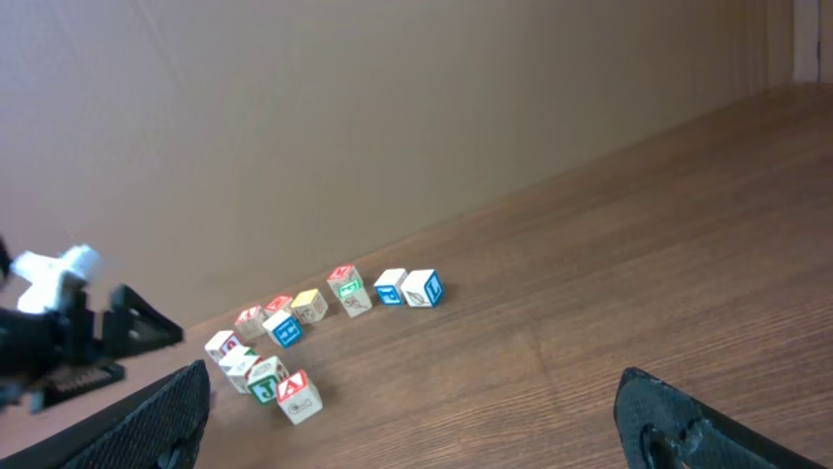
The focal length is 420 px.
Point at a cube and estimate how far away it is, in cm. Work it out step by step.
Position in the image: (300, 397)
Edge pixels: (287, 379), (310, 415)
Span in pixels = sqrt((310 - 287)^2 + (415 - 379)^2) = 43 px
Actual span: about 3.8 cm
Distance from the camera = focal length * actual span / span in pixels = 420 * 3.8 / 43 = 37.1 cm
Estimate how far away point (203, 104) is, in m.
0.54
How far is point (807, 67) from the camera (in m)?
0.55
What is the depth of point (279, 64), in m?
0.53
